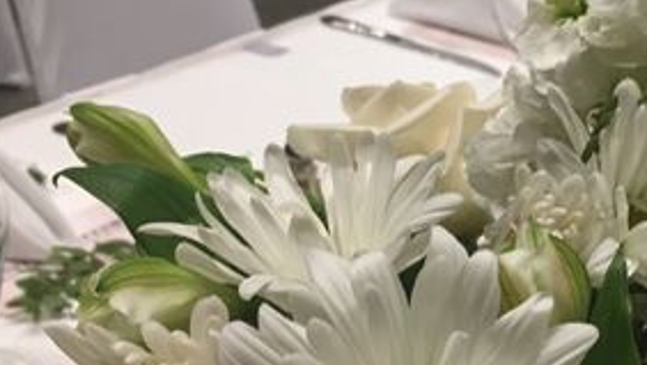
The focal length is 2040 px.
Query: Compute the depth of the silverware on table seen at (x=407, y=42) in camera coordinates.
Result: 1.88 m
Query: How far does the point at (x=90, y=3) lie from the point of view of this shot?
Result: 2.01 m
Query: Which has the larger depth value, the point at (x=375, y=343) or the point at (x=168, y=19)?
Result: the point at (x=168, y=19)
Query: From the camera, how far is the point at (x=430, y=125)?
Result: 1.01 m
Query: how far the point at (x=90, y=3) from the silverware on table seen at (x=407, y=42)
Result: 0.35 m
